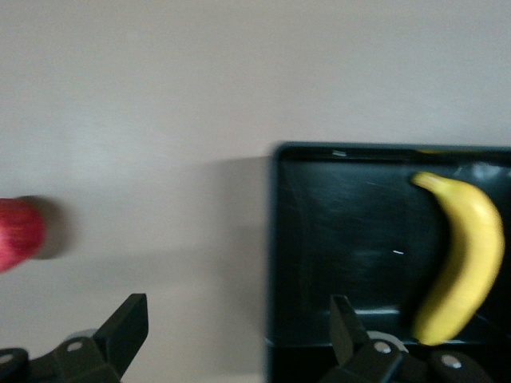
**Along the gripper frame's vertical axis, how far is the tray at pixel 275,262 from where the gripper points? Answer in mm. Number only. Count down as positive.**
29

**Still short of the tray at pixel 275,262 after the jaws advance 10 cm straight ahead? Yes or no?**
Yes

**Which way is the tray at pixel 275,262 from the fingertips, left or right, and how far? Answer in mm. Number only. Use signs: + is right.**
30

